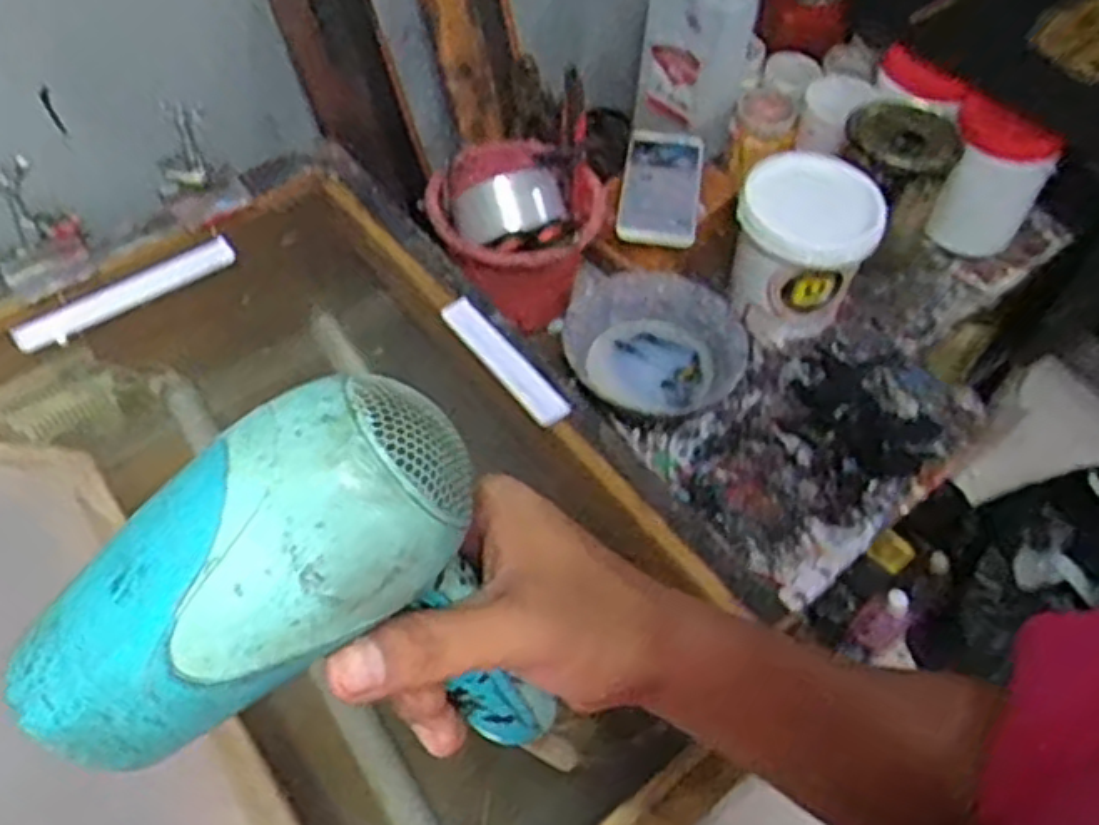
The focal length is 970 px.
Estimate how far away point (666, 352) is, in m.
0.84
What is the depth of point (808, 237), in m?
0.85
